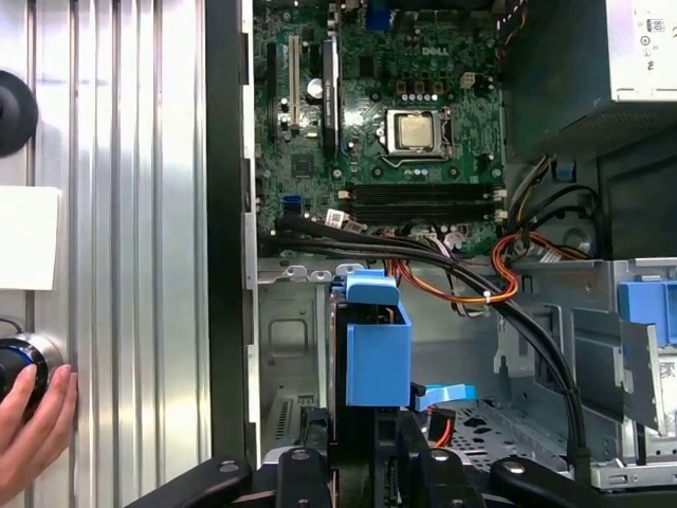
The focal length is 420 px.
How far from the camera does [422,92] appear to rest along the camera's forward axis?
404 mm

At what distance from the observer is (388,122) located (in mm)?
400

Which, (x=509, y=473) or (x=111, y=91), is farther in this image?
(x=111, y=91)

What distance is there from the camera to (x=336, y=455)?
0.433 ft

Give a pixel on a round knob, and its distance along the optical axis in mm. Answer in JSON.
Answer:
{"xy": [13, 365], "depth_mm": 356}

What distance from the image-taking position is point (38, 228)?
392mm

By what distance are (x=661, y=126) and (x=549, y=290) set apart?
15.2 centimetres

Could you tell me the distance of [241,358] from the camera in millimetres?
233

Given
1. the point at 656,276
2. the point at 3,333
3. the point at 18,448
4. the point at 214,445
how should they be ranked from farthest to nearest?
1. the point at 3,333
2. the point at 18,448
3. the point at 656,276
4. the point at 214,445

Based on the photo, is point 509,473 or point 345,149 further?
point 345,149

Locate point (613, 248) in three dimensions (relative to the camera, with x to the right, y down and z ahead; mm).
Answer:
(270, -11, 408)

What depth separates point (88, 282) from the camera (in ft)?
1.296

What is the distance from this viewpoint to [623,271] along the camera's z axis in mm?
264

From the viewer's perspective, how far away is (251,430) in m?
0.237

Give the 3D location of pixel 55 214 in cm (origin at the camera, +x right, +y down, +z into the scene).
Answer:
(-26.9, -4.3, 39.3)

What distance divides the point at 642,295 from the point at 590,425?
10.0 cm

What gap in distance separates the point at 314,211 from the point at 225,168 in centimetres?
16.6

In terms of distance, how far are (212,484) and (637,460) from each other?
285mm
